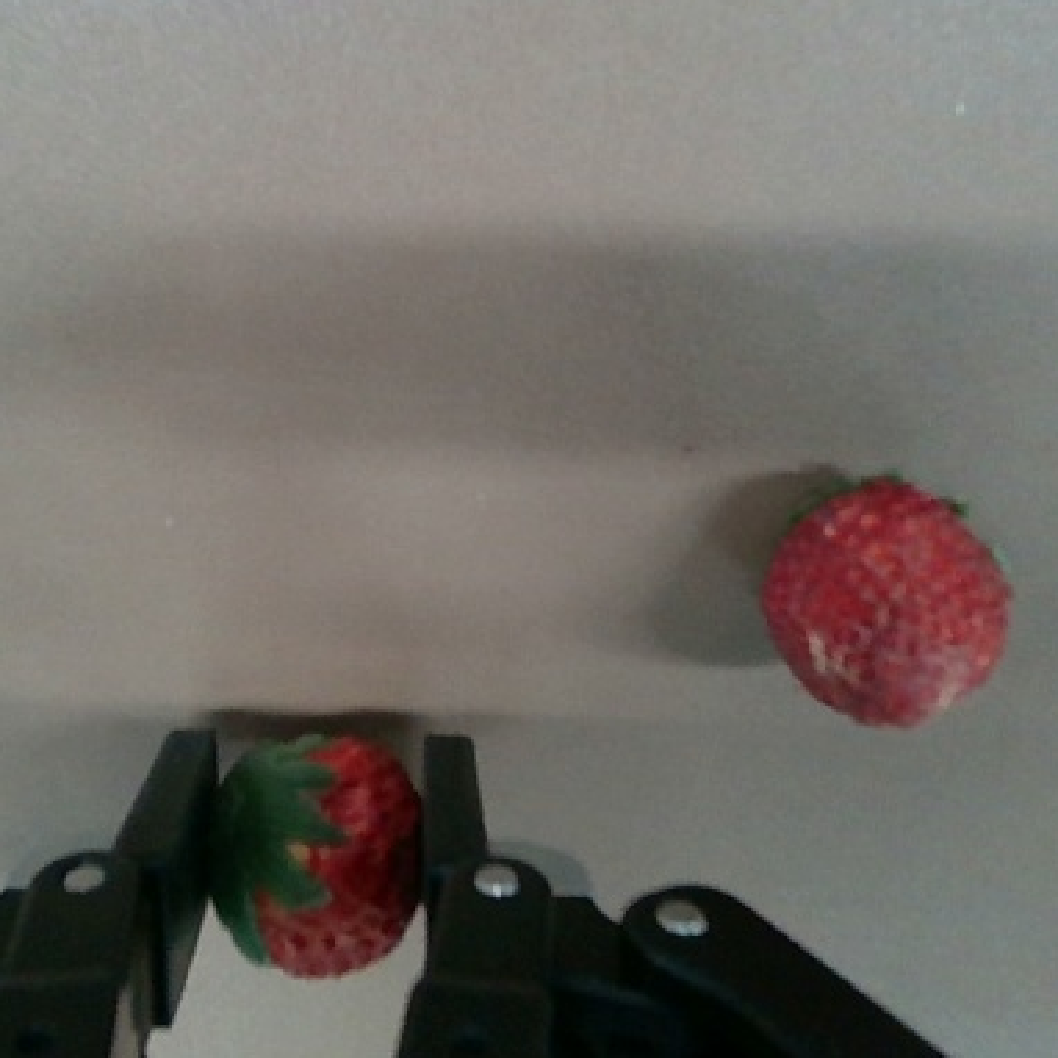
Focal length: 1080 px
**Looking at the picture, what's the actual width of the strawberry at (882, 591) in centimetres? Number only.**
2.9

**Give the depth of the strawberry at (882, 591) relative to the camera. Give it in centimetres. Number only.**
13.2

